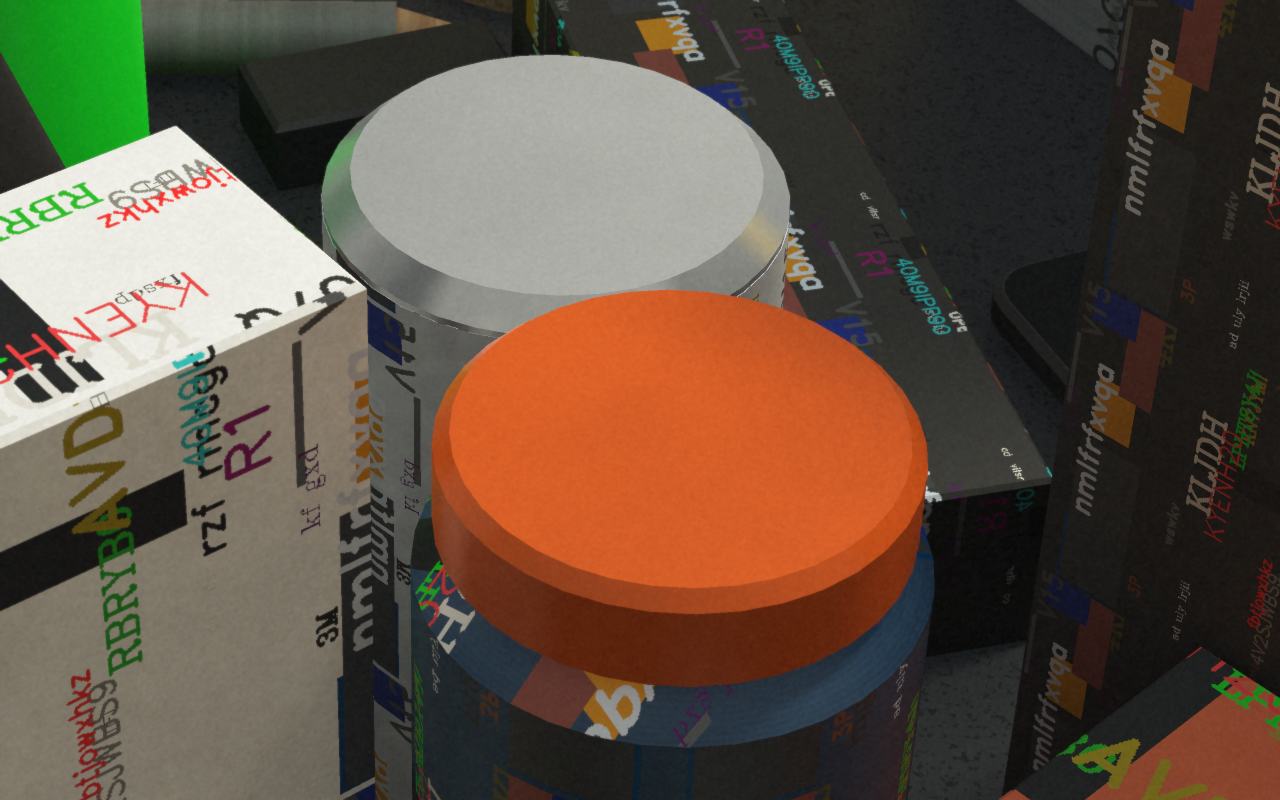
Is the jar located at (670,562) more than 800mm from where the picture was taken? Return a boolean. False
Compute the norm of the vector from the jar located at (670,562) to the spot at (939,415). Roughly 201mm.
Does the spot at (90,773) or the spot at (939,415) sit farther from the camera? The spot at (939,415).
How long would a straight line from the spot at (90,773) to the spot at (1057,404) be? Roughly 299mm.
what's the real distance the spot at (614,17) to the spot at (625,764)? Roughly 301mm.
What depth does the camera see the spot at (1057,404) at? Roughly 618mm.
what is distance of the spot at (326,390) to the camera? Roughly 348mm.
